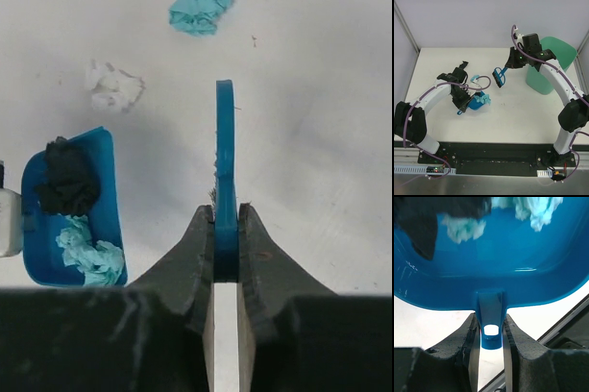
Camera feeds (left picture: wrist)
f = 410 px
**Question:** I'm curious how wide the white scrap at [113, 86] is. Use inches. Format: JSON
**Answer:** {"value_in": 2.0}

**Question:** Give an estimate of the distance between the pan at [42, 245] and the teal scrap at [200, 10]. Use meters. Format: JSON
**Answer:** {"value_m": 0.253}

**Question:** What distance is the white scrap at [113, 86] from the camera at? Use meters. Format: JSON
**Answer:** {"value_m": 0.445}

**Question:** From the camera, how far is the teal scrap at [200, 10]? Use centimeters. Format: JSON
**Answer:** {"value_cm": 38.4}

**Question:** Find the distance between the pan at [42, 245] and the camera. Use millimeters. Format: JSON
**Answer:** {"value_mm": 355}

